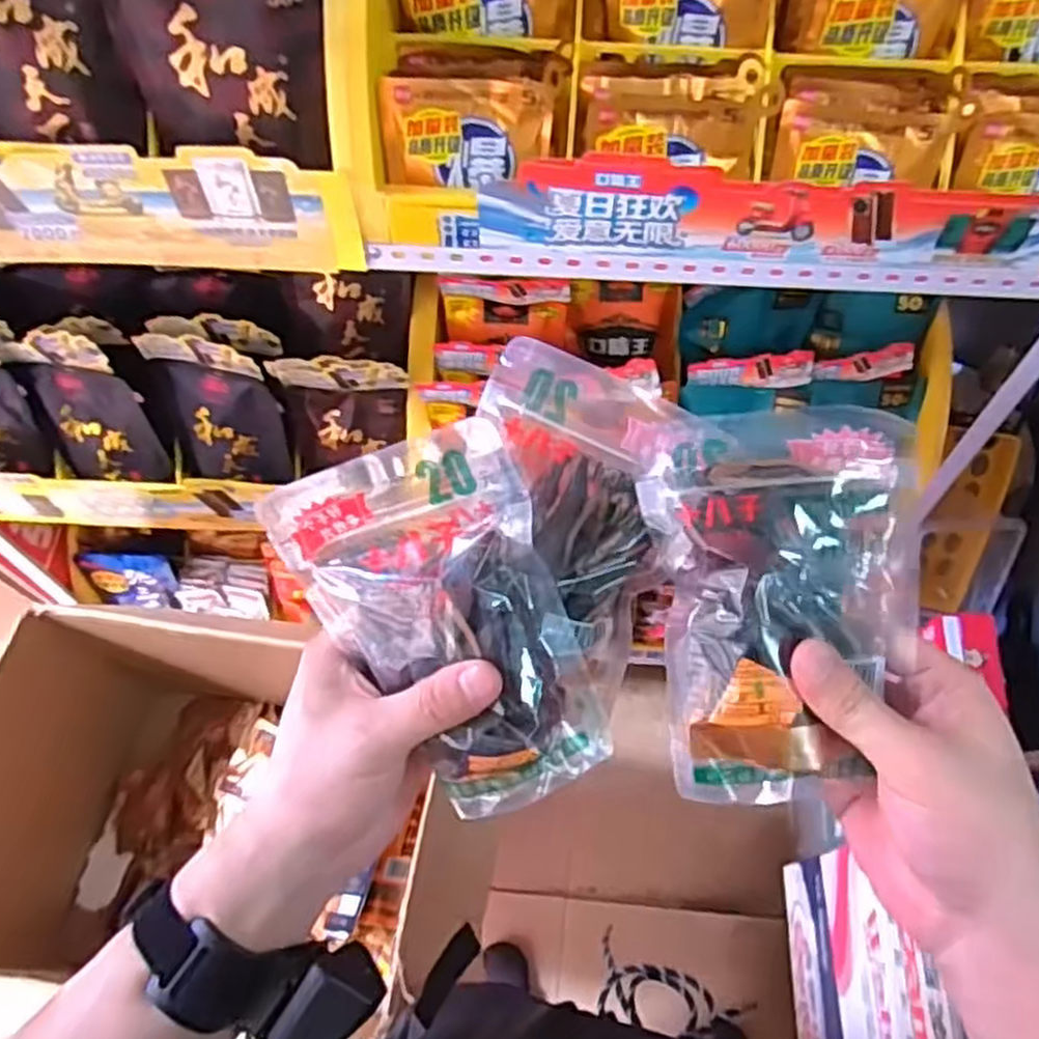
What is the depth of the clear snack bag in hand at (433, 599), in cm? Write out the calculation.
Edges: (357, 457), (562, 786)
Actual span: about 17.0 cm
Span in pixels = sqrt((562 - 357)^2 + (786 - 457)^2) = 388 px
Focal length: about 800 px
Depth = focal length * actual span / span in pixels = 800 * 17.0 / 388 = 35.1 cm
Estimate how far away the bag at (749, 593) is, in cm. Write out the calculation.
Edges: (777, 410), (777, 804)
Actual span: about 16.4 cm
Span in pixels = 804 - 410 = 394 px
Depth = focal length * actual span / span in pixels = 800 * 16.4 / 394 = 33.3 cm
